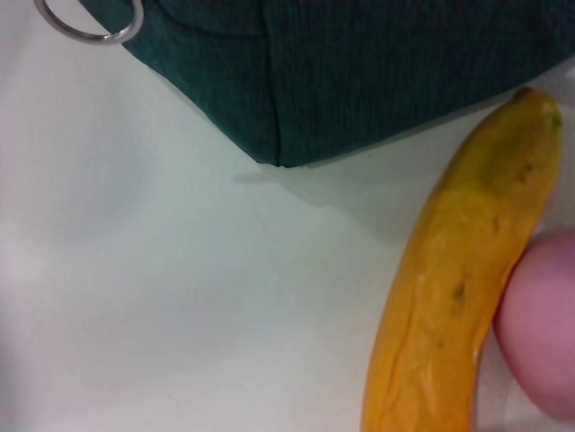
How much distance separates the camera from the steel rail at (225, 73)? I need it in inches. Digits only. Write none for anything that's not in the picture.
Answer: none
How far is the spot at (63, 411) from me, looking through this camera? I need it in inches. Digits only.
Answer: 8.2
